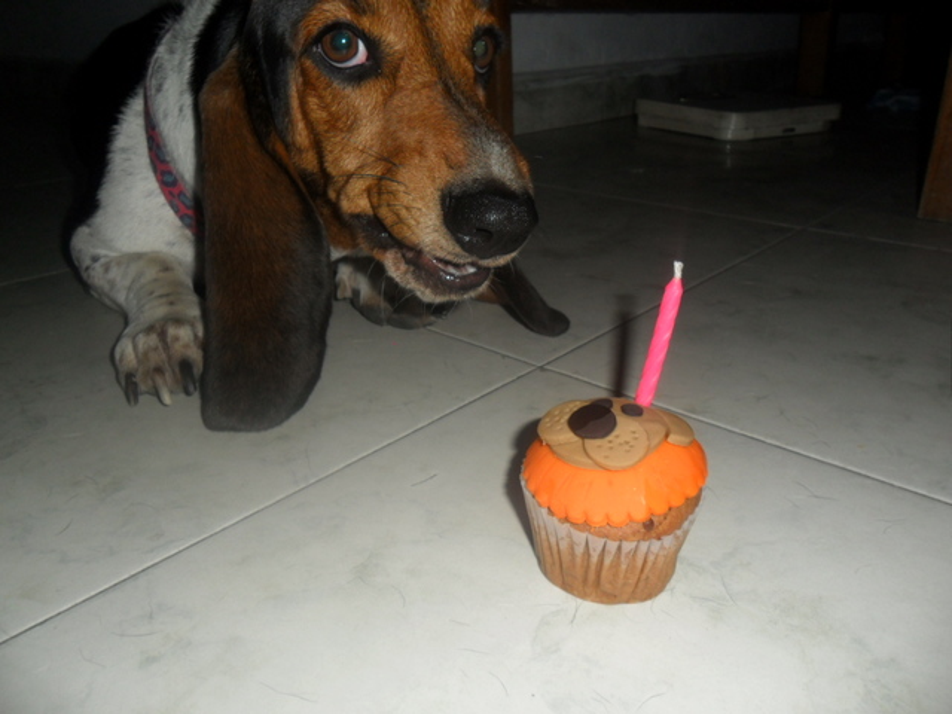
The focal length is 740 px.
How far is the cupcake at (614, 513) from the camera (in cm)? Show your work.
Endpoints: (611, 398), (611, 604)
Actual size ≈ 7.9 cm
Apparent size = 604 - 398 = 206 px
Distance from the camera = focal length × actual size / apparent size = 740 × 7.9 / 206 = 28.4 cm
